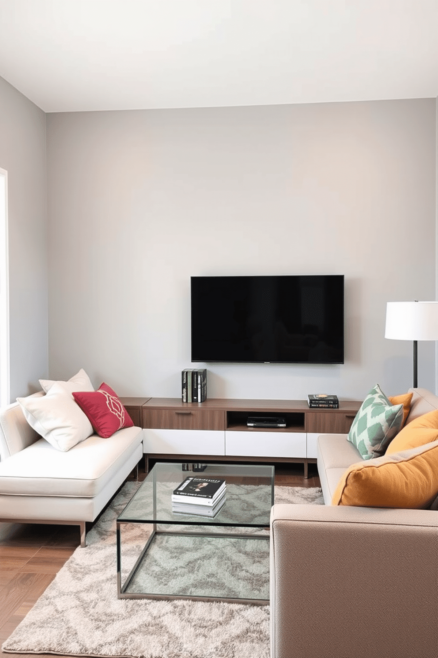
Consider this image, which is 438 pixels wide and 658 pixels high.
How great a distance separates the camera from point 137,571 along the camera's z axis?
2.55 m

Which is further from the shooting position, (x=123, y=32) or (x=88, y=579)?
(x=123, y=32)

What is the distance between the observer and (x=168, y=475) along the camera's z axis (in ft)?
9.67

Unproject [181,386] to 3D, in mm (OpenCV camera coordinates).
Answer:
(-317, 484, 4434)

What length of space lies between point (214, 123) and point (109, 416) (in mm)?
2502

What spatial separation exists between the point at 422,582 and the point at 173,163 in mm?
3683

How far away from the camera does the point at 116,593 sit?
238 cm

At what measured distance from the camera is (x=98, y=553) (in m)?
2.77

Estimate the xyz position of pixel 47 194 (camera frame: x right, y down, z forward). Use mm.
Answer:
(-1469, -1148, 4504)

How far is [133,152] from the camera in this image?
441 cm

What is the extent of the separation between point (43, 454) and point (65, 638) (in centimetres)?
128

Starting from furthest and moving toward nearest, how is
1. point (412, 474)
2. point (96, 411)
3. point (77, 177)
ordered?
point (77, 177)
point (96, 411)
point (412, 474)

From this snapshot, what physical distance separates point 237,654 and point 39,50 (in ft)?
11.3

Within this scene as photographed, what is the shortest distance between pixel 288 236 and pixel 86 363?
79.6 inches

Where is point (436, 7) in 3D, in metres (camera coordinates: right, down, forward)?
(1.16, -1.70, 2.80)

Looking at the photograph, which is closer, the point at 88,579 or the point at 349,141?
the point at 88,579

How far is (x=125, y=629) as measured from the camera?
2.12 m

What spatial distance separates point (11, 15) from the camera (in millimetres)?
2869

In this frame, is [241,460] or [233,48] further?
[241,460]

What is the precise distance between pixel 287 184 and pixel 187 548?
287cm

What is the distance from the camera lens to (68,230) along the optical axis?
14.8ft

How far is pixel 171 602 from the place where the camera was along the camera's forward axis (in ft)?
7.60

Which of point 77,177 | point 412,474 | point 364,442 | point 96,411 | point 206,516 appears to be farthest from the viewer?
point 77,177
